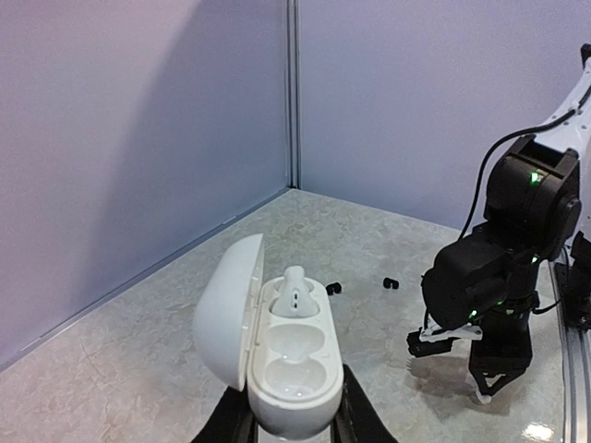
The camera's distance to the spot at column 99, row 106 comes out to forty-two centimetres.
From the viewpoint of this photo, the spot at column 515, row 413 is twenty-seven centimetres away.
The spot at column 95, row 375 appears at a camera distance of thirty-four centimetres.
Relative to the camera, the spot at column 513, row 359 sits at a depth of twenty-four centimetres.
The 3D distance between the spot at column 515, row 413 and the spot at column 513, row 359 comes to twelve centimetres.
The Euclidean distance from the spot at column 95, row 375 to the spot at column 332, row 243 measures forty-nine centimetres.
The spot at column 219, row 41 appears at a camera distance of fifty-nine centimetres.
